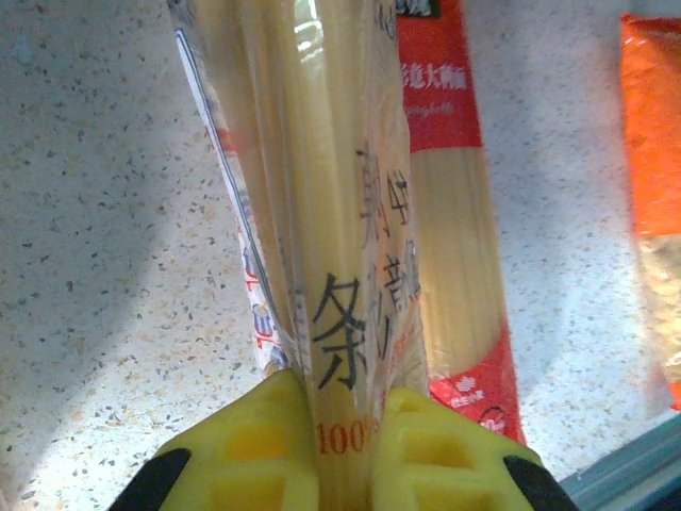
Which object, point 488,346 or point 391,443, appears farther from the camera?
point 488,346

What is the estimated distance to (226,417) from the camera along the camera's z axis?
0.232 ft

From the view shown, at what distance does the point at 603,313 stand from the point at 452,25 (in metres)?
0.217

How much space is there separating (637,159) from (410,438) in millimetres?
310

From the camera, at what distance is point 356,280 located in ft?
0.206

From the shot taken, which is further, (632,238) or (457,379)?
(632,238)

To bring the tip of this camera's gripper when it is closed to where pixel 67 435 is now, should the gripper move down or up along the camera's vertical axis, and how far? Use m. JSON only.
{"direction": "down", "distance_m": 0.039}

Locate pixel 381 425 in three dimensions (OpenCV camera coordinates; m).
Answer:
(0.007, 0.029, 0.070)

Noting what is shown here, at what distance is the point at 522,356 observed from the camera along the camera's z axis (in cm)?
25.8

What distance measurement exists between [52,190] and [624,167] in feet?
1.153

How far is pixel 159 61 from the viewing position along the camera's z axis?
0.596ft

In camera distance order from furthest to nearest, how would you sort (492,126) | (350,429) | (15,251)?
(492,126) > (15,251) > (350,429)

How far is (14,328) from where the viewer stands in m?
0.160

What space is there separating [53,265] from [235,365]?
8.6 centimetres

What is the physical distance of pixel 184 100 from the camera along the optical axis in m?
0.185

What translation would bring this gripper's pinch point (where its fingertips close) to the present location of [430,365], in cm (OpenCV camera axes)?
(4.1, 1.8, 10.2)

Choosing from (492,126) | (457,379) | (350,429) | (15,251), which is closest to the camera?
(350,429)

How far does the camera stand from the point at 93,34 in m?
0.172

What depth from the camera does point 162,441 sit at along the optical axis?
179mm

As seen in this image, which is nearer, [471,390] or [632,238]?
[471,390]

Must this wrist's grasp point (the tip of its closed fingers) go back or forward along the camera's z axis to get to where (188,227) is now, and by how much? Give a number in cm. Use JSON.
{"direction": "forward", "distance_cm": 9.2}

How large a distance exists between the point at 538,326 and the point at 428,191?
0.422 ft

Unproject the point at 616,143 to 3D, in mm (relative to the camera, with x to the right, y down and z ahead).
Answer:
(200, -81, 297)

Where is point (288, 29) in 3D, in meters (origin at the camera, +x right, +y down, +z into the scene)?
(-0.008, -0.033, 0.061)

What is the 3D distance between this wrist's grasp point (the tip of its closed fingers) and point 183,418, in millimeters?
120

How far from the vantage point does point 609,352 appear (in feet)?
0.944
